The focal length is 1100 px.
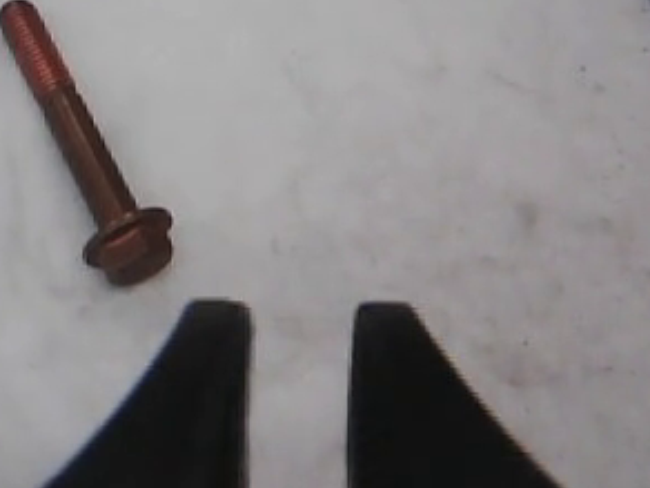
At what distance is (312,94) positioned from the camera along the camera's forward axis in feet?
0.94

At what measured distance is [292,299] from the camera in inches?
10.20

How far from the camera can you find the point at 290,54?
29.1cm

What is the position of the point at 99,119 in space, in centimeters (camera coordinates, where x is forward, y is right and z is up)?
(25.8, -5.4, 2.9)

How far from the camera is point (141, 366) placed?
0.778 feet

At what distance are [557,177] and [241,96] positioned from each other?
9.5 cm

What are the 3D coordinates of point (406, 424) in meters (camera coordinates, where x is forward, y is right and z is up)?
(0.092, 0.007, -0.014)

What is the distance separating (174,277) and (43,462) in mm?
49

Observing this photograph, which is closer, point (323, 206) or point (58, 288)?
point (58, 288)

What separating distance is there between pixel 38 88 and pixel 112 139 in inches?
0.82

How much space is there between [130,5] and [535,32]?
129 mm

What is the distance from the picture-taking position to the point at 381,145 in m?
0.29

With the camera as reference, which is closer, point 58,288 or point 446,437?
point 446,437

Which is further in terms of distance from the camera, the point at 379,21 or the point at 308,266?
the point at 379,21

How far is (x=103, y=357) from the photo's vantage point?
23.5 centimetres

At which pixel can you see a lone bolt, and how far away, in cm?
[83, 143], 24.3 cm

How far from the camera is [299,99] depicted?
0.28m

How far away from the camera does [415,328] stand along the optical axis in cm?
11.1
